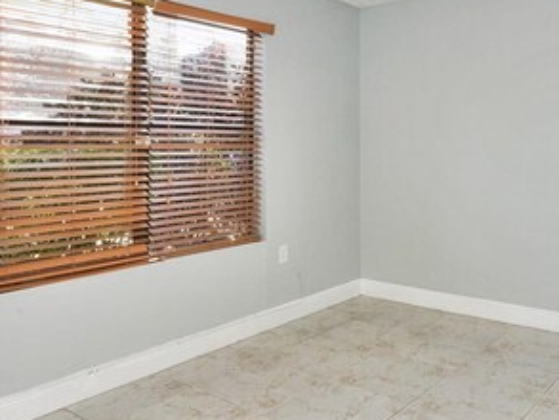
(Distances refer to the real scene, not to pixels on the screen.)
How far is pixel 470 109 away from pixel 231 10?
1849 millimetres

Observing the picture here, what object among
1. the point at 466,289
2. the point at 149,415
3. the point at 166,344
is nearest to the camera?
the point at 149,415

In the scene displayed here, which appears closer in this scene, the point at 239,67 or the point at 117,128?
the point at 117,128

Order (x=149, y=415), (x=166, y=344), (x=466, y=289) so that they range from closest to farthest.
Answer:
(x=149, y=415) → (x=166, y=344) → (x=466, y=289)

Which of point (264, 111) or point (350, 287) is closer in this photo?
point (264, 111)

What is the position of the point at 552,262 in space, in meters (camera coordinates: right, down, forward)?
(1.87, 0.36, 3.60)

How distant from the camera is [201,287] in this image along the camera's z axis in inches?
141

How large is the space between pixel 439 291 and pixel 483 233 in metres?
0.60

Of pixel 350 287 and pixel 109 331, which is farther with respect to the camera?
pixel 350 287

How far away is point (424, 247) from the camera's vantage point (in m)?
4.31

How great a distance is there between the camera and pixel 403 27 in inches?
166

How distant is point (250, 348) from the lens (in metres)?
3.65

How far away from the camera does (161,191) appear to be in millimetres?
3375

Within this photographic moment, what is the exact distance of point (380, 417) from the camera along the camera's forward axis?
2676 millimetres

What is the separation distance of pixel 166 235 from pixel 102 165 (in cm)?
59

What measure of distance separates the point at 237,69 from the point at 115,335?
69.7 inches

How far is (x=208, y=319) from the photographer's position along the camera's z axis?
364 centimetres

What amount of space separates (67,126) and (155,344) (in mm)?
1312

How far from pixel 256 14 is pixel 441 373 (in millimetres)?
2543

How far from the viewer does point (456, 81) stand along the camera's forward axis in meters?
3.96

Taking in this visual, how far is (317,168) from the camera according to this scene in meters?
4.28

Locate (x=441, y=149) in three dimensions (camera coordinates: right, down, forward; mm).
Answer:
(1265, -467, 4108)

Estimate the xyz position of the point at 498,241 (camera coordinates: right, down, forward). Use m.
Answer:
(1.60, 0.22, 3.86)
